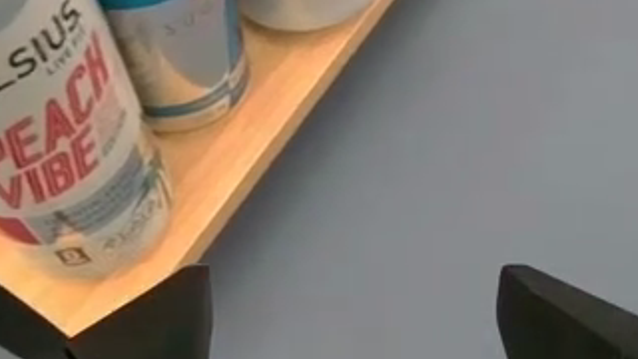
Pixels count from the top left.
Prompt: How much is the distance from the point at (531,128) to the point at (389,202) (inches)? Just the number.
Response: 2.9

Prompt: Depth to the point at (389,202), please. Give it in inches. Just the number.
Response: 10.7

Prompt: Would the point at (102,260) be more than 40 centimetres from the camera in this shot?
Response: No.

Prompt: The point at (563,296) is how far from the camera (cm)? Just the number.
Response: 9.2

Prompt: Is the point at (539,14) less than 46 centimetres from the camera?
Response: Yes.

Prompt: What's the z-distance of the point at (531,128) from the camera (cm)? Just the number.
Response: 28.7

